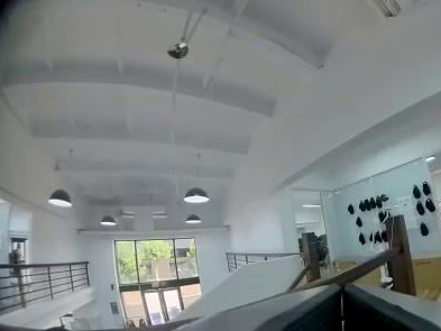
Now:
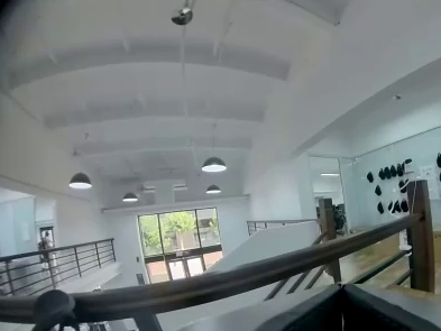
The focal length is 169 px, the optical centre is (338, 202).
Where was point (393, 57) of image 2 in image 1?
[371, 103]
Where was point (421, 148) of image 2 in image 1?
[398, 180]
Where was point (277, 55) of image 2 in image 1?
[264, 92]
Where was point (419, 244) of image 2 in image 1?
[399, 275]
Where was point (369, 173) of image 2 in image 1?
[350, 205]
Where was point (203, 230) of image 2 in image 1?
[180, 260]
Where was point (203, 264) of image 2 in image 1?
[180, 297]
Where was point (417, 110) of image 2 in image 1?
[394, 146]
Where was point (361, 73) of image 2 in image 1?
[342, 116]
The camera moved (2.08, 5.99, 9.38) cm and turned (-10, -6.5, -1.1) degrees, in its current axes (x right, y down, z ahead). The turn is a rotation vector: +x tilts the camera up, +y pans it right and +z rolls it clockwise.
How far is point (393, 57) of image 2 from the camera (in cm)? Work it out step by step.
In image 1: (371, 103)
Lens distortion: too large to triangulate
Depth ~ 116.7 cm
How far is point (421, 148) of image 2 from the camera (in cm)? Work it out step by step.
In image 1: (398, 180)
Lens distortion: too large to triangulate
Depth ~ 293.8 cm
